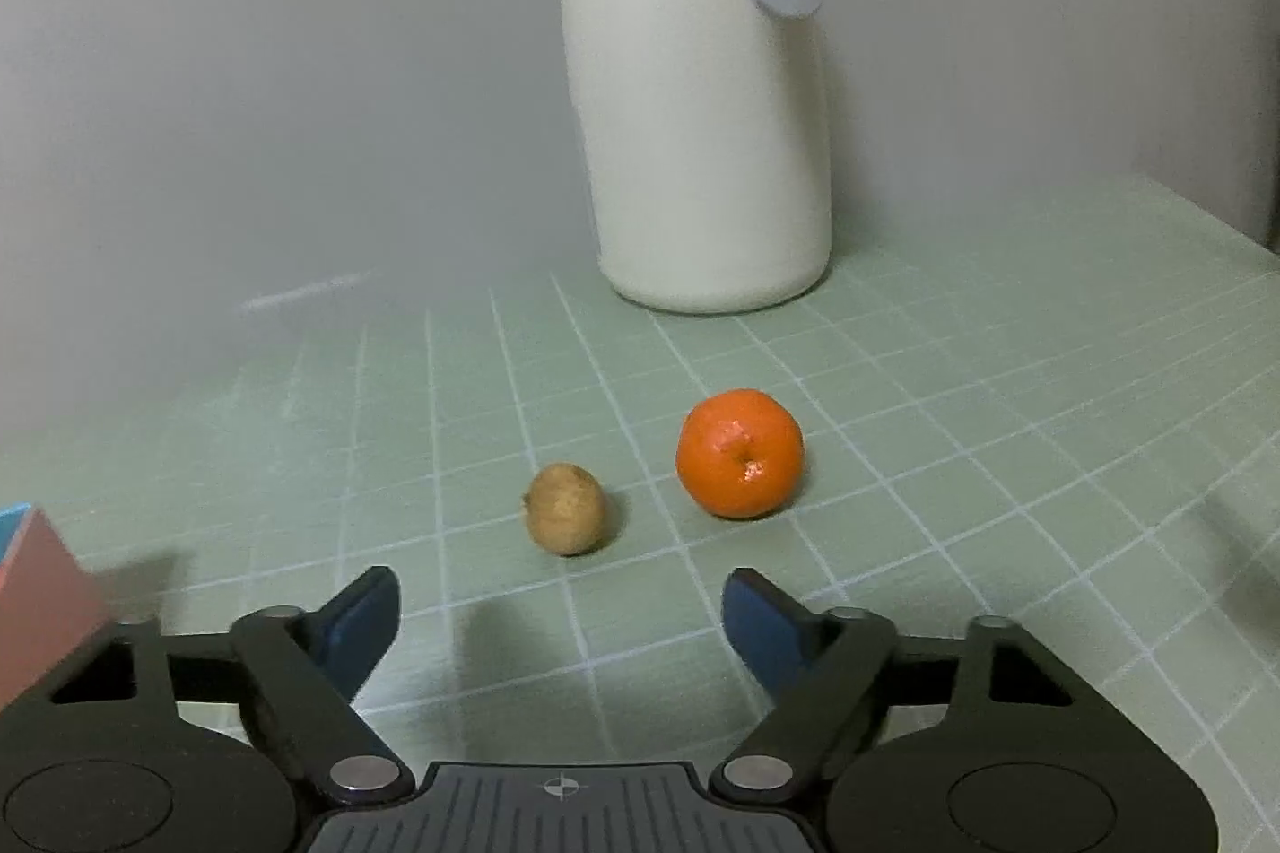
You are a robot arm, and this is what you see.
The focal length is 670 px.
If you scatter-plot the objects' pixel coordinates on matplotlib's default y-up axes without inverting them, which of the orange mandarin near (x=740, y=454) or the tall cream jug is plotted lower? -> the tall cream jug
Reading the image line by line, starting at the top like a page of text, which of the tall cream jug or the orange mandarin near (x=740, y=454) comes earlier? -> the tall cream jug
